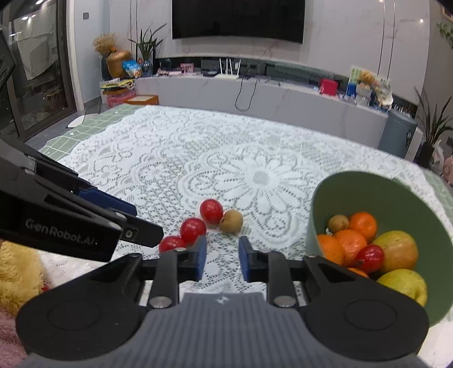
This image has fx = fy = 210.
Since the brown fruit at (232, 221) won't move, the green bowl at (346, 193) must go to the left in the image to meet it.
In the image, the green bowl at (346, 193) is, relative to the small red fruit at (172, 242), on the right.
